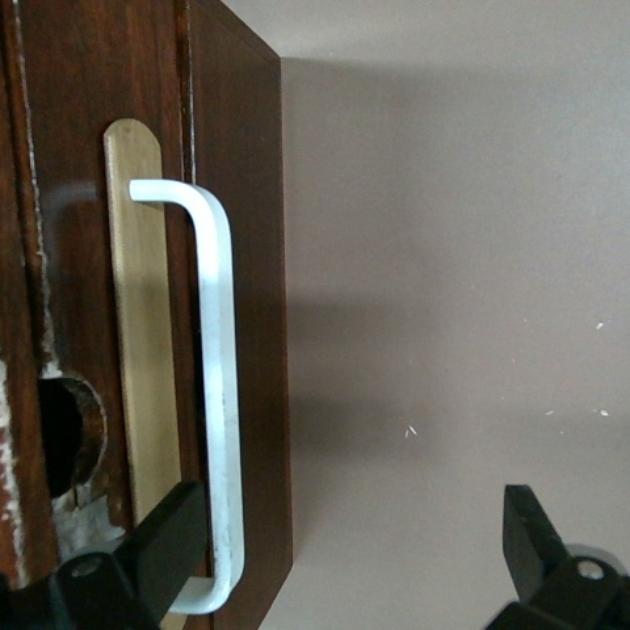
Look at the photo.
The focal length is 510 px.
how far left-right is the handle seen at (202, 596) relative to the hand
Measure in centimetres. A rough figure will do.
6 centimetres to the left.

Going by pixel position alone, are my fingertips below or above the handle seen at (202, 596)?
Above.

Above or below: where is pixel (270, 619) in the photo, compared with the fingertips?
Below.

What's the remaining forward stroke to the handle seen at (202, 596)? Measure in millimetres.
28 millimetres.

